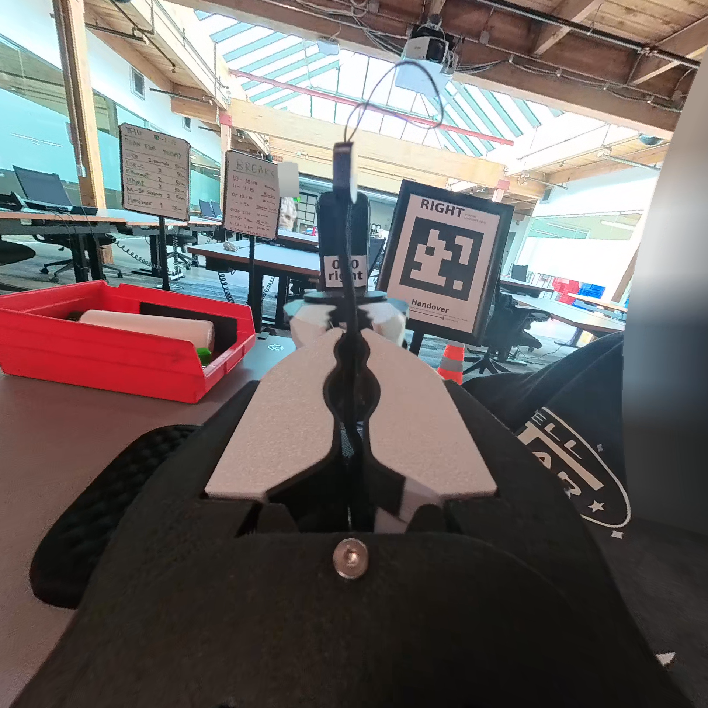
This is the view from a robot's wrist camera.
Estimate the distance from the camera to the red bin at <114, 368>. 0.399 meters
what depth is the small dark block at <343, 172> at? 0.111 meters
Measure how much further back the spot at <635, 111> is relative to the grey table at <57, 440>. 3.258 meters
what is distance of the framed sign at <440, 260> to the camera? 0.632 meters
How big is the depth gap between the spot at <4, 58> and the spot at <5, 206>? 1.810 meters
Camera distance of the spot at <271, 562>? 0.049 meters
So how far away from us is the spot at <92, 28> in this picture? 4.142 meters
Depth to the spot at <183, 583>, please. 0.047 meters
